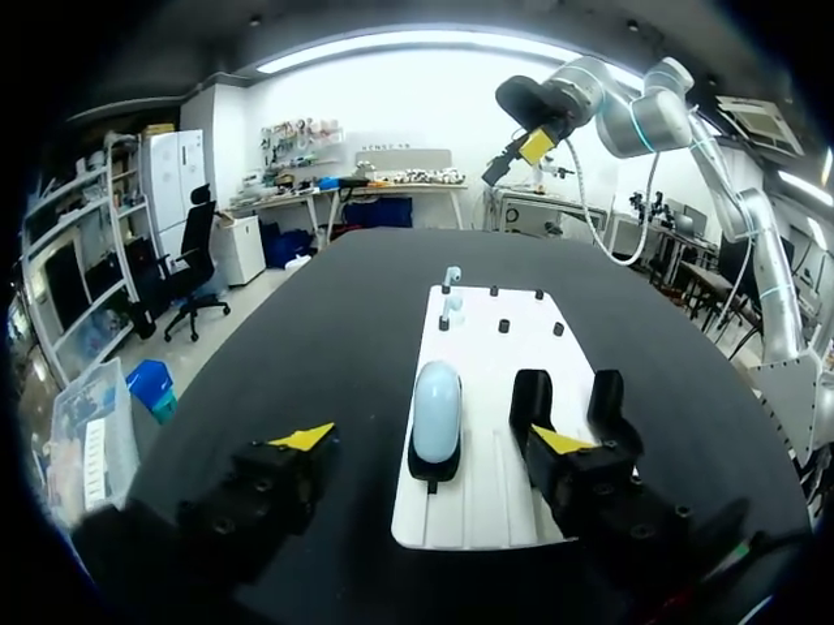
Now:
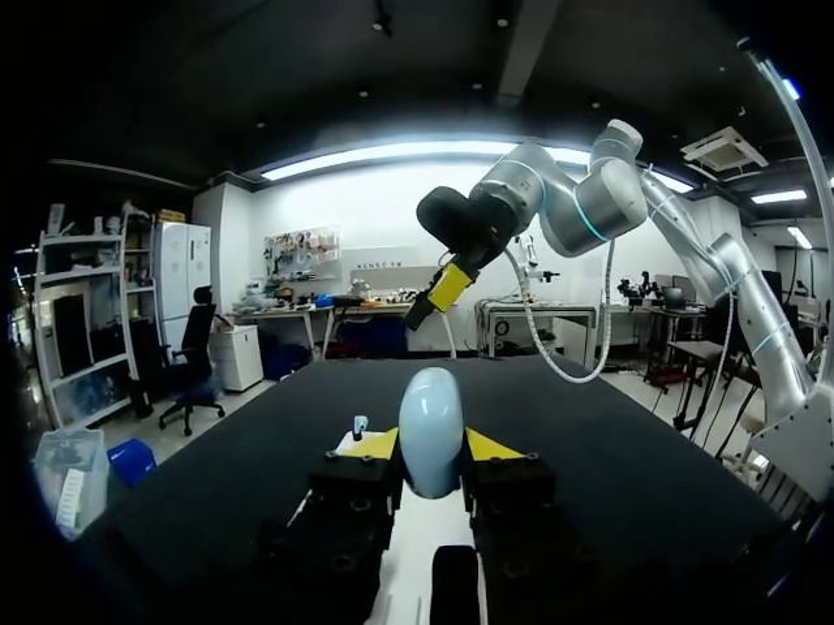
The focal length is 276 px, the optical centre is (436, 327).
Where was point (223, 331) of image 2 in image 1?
[223, 227]
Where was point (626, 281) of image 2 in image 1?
[638, 195]
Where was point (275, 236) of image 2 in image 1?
[273, 126]
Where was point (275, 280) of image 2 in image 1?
[274, 169]
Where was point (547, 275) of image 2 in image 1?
[562, 171]
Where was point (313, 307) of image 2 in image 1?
[317, 190]
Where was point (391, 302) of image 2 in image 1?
[399, 182]
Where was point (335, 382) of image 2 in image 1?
[383, 247]
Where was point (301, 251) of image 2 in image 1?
[302, 137]
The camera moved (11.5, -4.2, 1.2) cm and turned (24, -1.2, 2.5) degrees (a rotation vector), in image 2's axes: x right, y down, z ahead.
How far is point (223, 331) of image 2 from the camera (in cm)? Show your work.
Same point in image 1: (223, 227)
Lens distortion: too large to triangulate
Depth by eye ≈ 206.7 cm
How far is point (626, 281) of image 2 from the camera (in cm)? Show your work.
Same point in image 1: (638, 195)
Lens distortion: too large to triangulate
Depth by eye ≈ 248.1 cm
